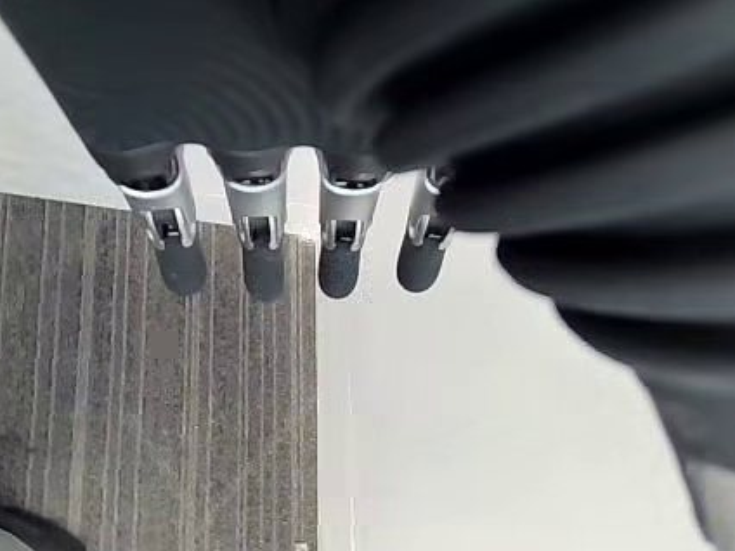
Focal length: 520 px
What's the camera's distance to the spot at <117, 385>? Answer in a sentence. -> It's roughly 0.524 m from the lens.
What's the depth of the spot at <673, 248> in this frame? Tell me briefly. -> Looks like 0.060 m.
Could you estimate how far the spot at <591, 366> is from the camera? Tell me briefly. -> Maybe 0.328 m.
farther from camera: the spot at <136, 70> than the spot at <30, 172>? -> no
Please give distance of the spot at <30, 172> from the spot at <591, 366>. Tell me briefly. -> Around 0.501 m.
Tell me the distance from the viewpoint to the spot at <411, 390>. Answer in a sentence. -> The camera is 0.498 m from the spot at <411, 390>.
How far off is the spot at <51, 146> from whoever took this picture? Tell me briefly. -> Somewhere near 0.447 m.
